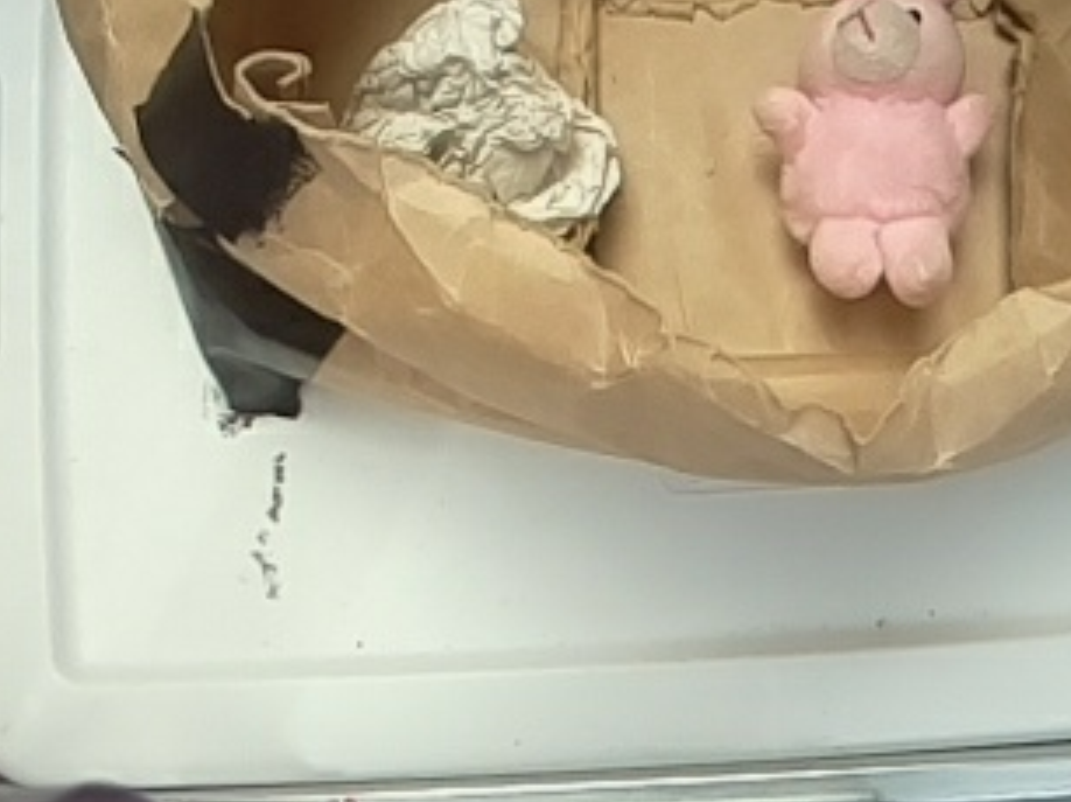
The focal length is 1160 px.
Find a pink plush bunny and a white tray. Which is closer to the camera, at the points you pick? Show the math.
Pink plush bunny: at (876, 134), depth ≈ 25.8 cm
White tray: at (348, 593), depth ≈ 28.9 cm
Comparison: 25.8 < 28.9
Closer to the camera: pink plush bunny
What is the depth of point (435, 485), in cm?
29.0
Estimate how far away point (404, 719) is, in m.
0.286
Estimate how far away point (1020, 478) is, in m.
0.285
